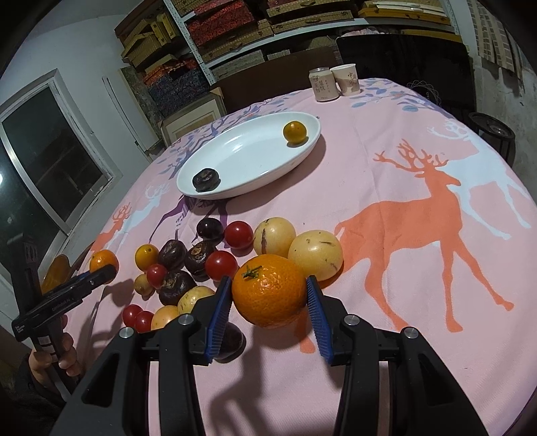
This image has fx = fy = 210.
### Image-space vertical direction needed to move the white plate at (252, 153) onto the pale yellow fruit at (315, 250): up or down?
down

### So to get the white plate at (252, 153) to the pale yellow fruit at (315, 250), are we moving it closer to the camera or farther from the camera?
closer

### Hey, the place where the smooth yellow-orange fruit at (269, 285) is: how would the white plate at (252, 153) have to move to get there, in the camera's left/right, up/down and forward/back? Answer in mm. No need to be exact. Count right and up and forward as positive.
[+30, -162, -247]

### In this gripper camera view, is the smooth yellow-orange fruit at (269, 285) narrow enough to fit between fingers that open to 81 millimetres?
yes

